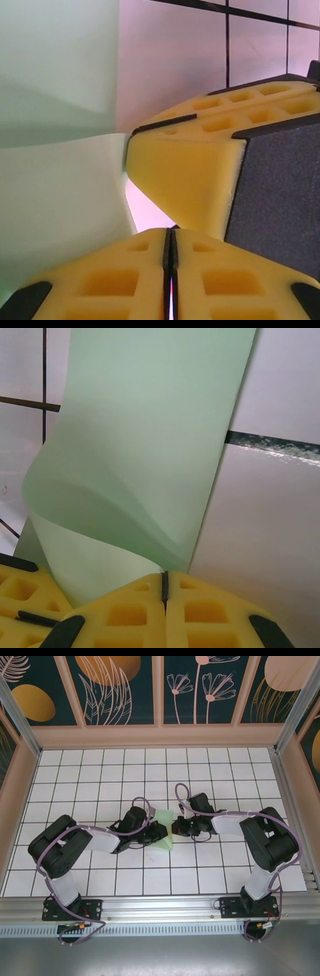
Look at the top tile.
From the hand camera's perspective, the paper at (1,36) is offset from the gripper centerline by two inches up.
Relative to the gripper, the paper at (1,36) is on the left.
